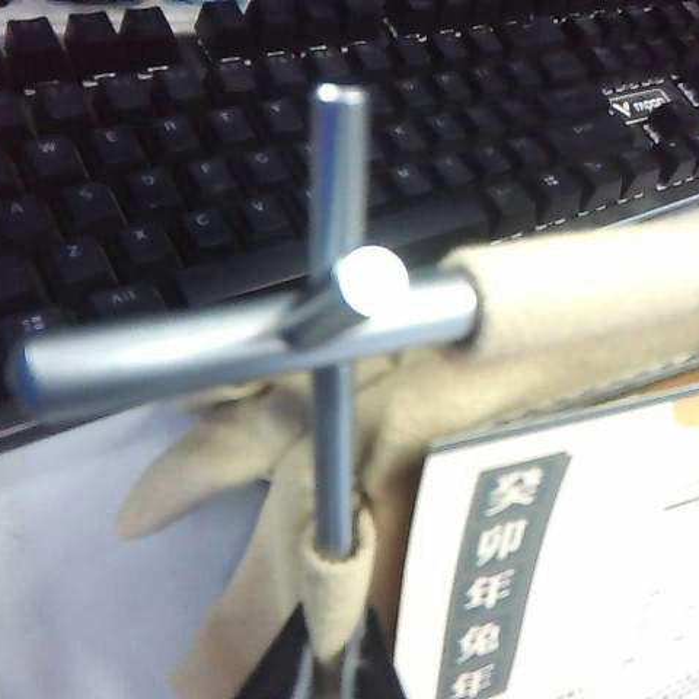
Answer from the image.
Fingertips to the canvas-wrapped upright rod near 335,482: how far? 29 mm
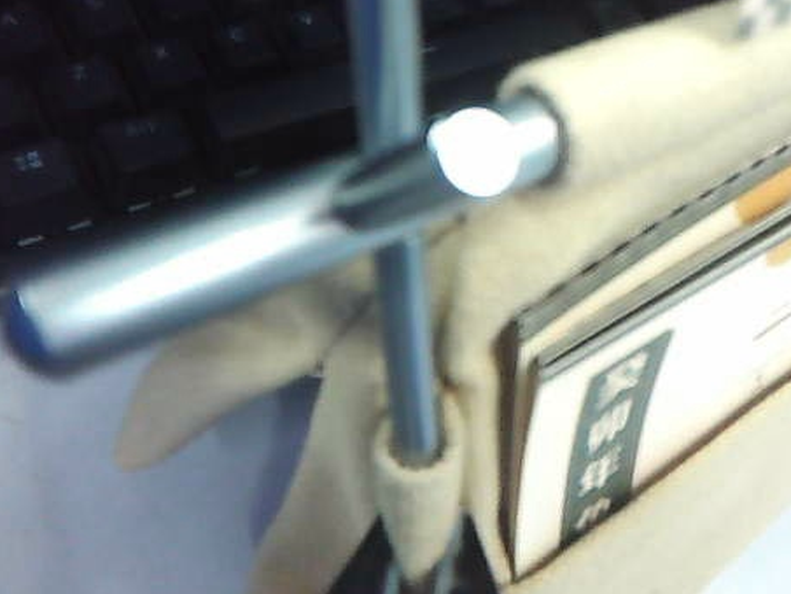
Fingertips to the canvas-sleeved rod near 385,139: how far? 51 mm
